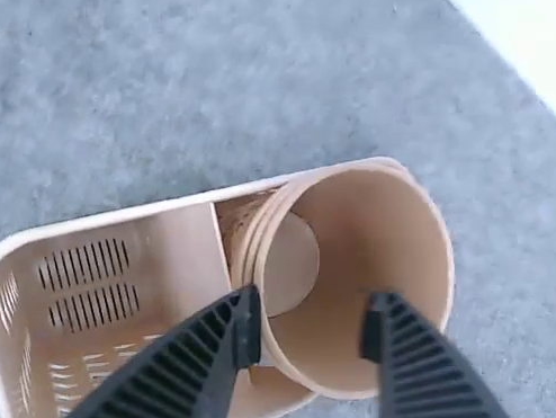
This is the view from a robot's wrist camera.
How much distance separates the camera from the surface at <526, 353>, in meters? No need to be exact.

0.45m

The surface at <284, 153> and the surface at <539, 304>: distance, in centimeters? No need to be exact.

29cm

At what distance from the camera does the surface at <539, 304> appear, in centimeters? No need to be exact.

46cm

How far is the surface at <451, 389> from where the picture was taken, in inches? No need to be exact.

4in

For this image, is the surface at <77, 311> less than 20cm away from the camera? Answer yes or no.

no

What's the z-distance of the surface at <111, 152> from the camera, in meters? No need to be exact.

0.30m

